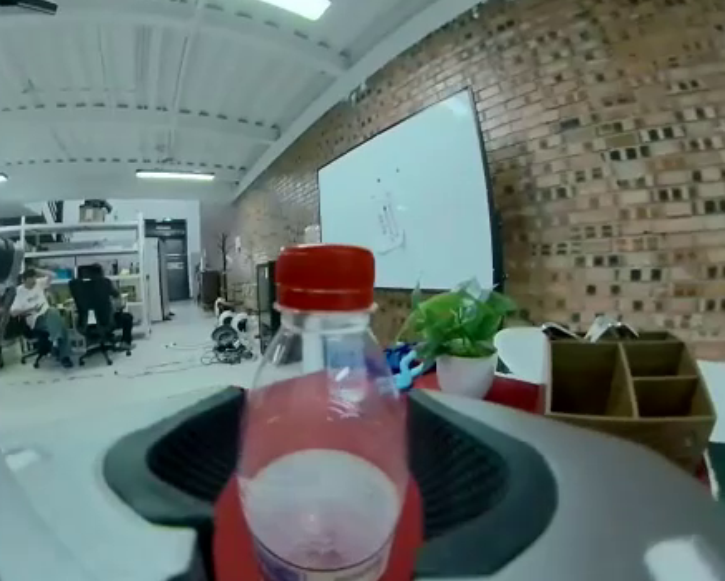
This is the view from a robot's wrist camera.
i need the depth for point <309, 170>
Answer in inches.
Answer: Roughly 94.2 inches.
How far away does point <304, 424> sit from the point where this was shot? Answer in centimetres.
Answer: Estimated at 7.5 centimetres.
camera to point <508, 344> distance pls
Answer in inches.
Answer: About 32.9 inches from the camera.
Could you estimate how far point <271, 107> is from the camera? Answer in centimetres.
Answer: It's about 243.7 centimetres away.
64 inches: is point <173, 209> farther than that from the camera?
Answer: yes
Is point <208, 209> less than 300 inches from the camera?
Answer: yes
